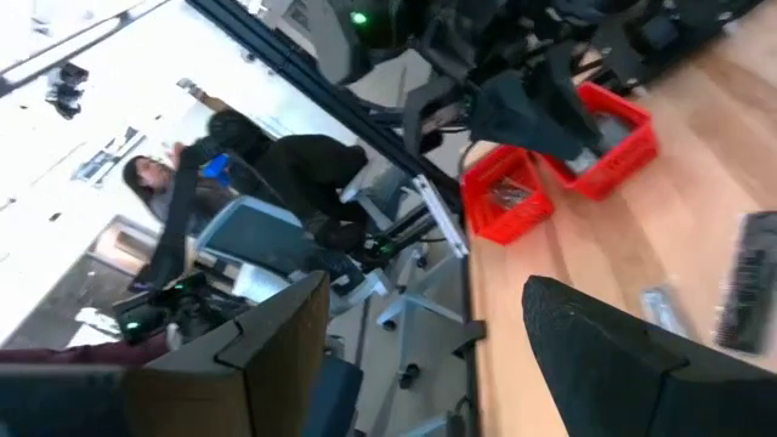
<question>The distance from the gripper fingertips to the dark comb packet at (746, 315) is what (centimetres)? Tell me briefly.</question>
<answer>34.2 cm in a straight line.</answer>
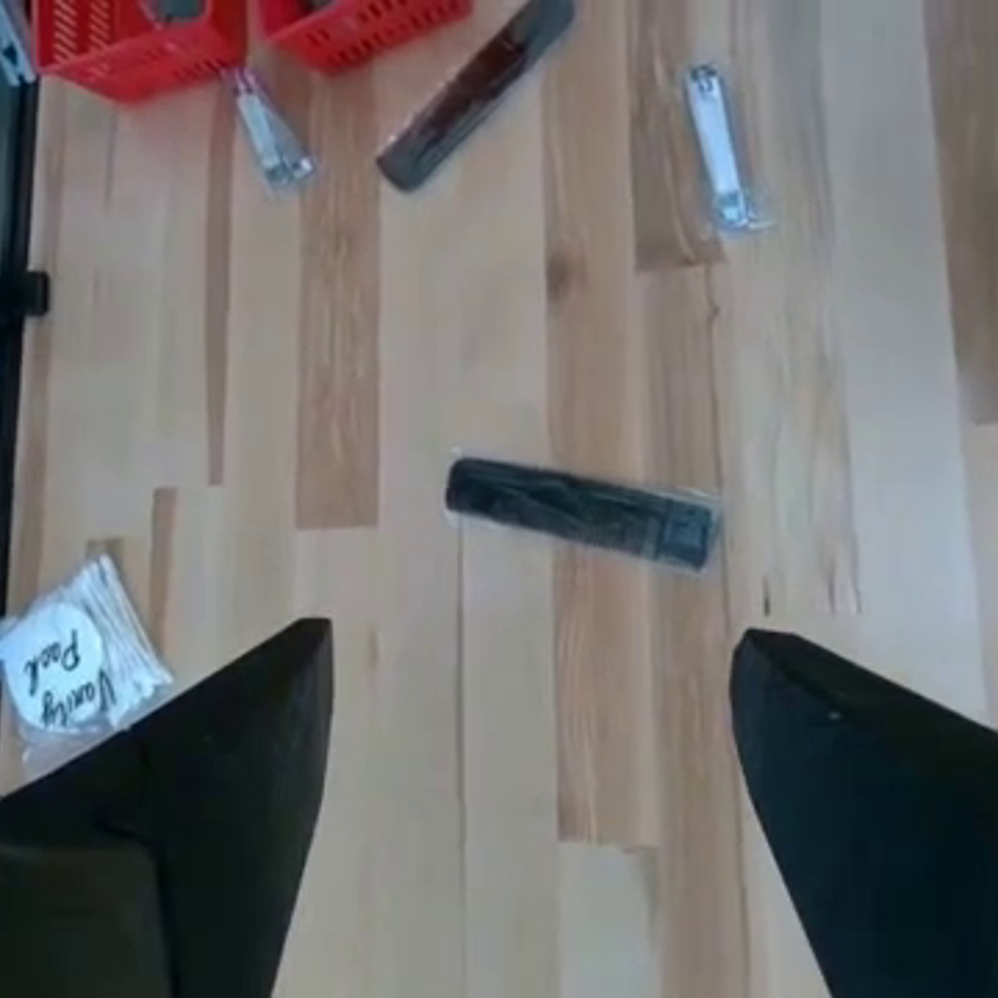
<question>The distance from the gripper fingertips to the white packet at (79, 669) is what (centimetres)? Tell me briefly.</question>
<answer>40.9 cm in a straight line.</answer>
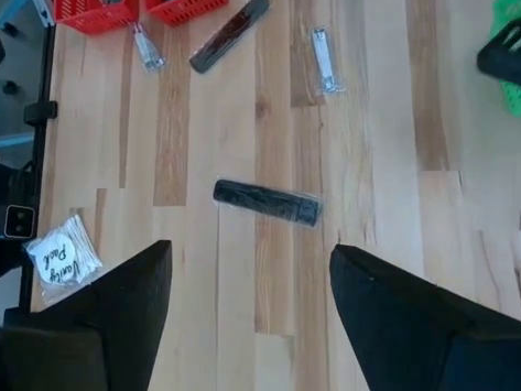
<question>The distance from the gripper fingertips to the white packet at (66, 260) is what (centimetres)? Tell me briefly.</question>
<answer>40.9 cm in a straight line.</answer>
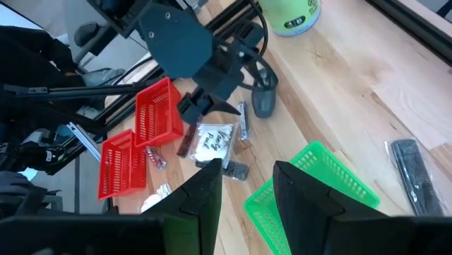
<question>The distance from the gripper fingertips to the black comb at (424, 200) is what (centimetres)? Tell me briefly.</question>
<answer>31.9 cm in a straight line.</answer>
